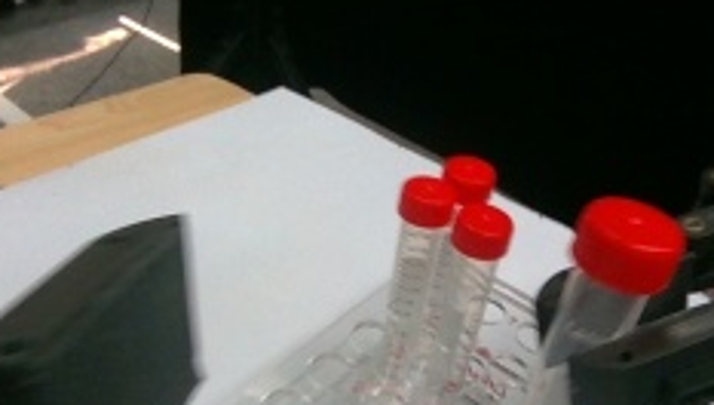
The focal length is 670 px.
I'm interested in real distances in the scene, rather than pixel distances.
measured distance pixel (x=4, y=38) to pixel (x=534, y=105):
153.6 cm
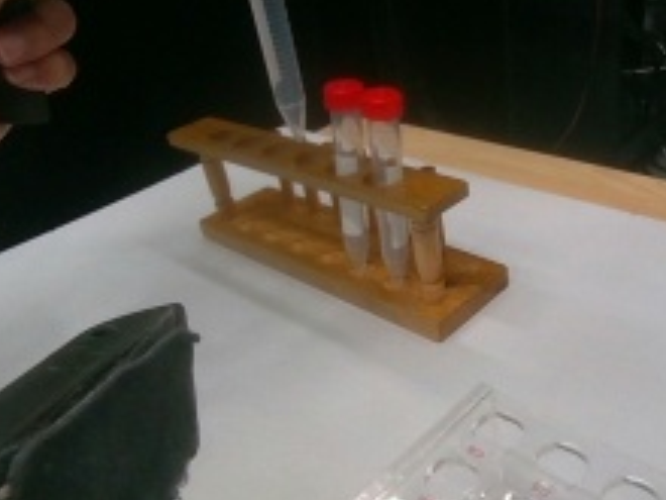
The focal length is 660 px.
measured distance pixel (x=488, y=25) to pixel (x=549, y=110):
24.5 cm
